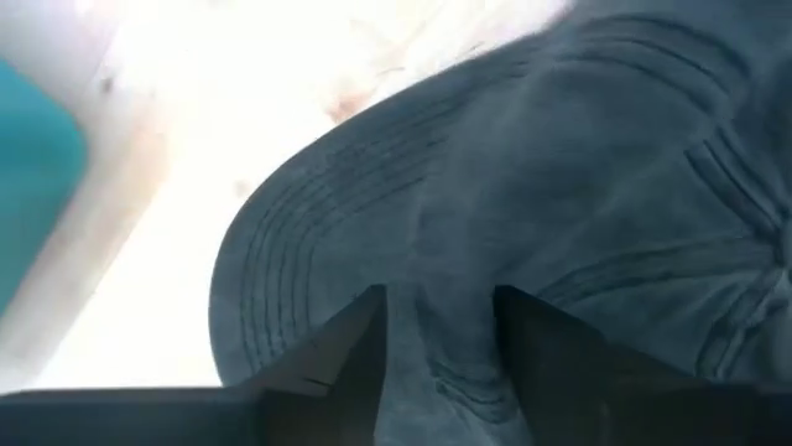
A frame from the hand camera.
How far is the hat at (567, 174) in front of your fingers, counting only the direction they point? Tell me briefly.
About 2.3 cm, forward only.
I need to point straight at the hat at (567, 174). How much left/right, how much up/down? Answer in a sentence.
Translate 4.1 cm to the right and 2.9 cm up.
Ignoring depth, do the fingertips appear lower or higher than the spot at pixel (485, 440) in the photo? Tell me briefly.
The fingertips are higher in the photo.
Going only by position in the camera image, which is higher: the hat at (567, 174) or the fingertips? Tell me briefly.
In the camera image, the hat at (567, 174) appears higher than the fingertips.
